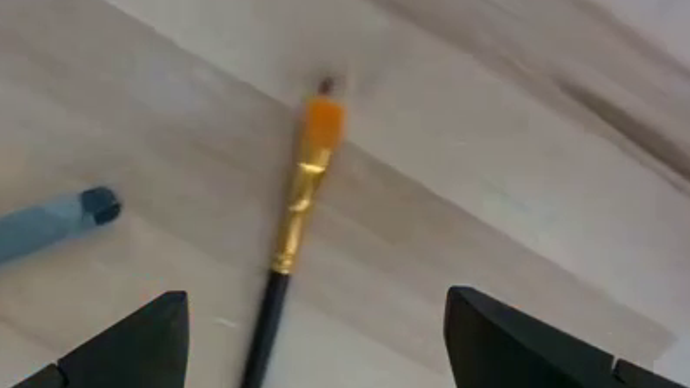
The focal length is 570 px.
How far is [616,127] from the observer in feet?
0.54

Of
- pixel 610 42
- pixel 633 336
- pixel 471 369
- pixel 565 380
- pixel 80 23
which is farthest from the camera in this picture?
pixel 633 336

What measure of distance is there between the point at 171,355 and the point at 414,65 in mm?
101

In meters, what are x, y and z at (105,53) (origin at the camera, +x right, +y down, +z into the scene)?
(-0.063, -0.037, 0.142)

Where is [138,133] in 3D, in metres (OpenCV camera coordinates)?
(-0.056, -0.017, 0.148)

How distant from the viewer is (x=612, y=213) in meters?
0.17

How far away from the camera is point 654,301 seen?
7.09 inches

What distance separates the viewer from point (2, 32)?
0.14 m

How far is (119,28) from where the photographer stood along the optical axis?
5.57 inches

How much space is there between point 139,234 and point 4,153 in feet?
0.14

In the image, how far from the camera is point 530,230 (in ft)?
0.56

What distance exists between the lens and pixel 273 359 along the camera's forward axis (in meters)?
0.17

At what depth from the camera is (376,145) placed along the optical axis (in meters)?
0.16

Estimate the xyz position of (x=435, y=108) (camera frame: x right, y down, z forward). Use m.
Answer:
(0.024, -0.023, 0.157)

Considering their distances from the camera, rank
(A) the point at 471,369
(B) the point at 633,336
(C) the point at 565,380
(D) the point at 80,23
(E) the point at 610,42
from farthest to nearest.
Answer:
(B) the point at 633,336, (E) the point at 610,42, (D) the point at 80,23, (A) the point at 471,369, (C) the point at 565,380

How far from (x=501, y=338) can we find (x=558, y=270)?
9.1cm

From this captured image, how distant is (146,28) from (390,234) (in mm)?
86

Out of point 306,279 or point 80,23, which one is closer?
point 80,23

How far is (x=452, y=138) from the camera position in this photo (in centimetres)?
16.0

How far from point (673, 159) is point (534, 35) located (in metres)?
0.05

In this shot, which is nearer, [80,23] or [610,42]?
[80,23]

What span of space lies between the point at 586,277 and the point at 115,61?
0.483 ft

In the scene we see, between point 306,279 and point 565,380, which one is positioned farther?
point 306,279
